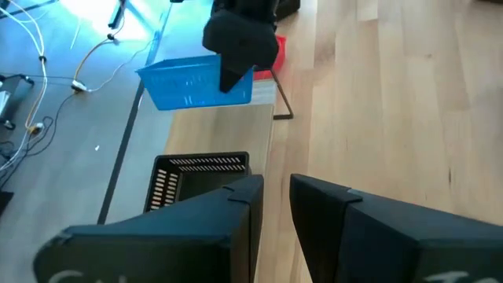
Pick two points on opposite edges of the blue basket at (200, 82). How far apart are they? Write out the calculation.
Physical size ≈ 6.7 cm
Edges: (193, 56), (197, 107)
Apparent size = √((197 - 193)² + (107 - 56)²) = 51 px
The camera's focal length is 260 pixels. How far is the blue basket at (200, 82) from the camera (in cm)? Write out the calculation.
Distance from the camera = focal length · physical size / apparent size = 260 · 6.7 / 51 = 34.2 cm
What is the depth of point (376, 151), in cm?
48.4
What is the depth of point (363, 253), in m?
0.06
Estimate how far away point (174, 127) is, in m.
0.49
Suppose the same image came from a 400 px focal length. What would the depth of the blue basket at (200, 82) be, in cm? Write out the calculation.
Distance from the camera = focal length · physical size / apparent size = 400 · 6.7 / 51 = 52.5 cm
